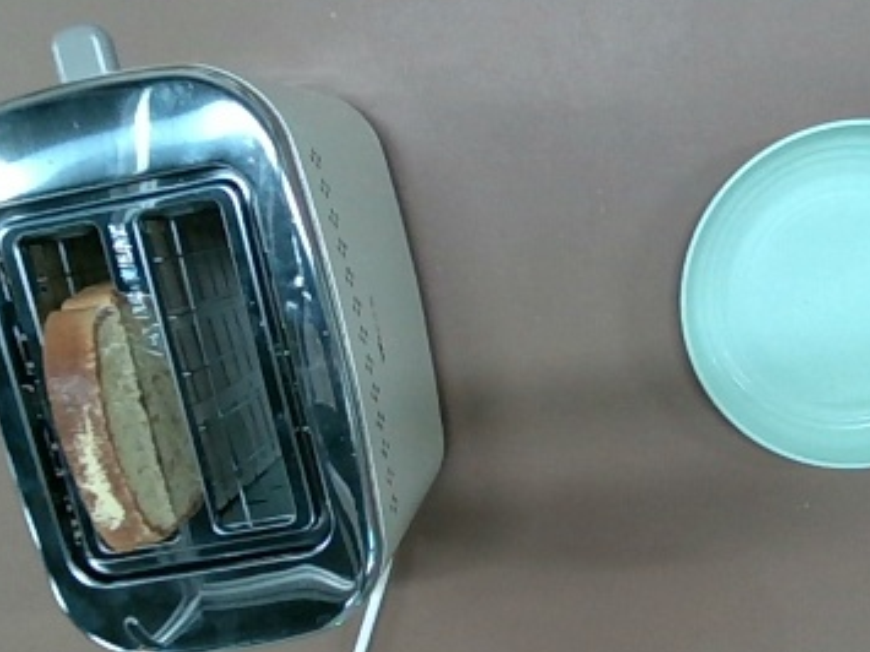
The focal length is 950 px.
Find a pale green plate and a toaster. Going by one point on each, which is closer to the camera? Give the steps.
Pale green plate: pixel (858, 280), depth ≈ 54.8 cm
Toaster: pixel (231, 204), depth ≈ 37.6 cm
Depths: 37.6 < 54.8
Closer to the camera: toaster
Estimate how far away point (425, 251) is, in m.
0.558
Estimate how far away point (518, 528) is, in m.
0.587
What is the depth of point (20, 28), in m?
0.544
